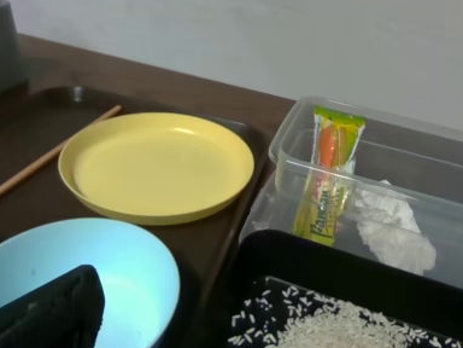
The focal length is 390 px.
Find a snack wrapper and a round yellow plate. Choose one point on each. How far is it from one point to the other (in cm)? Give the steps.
Snack wrapper: at (340, 127), depth ≈ 35.4 cm
Round yellow plate: at (154, 168), depth ≈ 40.1 cm
Difference in the image plane ≈ 18.8 cm
Depth difference = 40.1 - 35.4 = 4.7 cm
Total distance = √(difference in the image plane² + depth difference²) = √(18.8² + 4.7²) = 19.4 cm
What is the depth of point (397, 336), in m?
0.277
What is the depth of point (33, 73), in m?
0.554
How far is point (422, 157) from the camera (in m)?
0.380
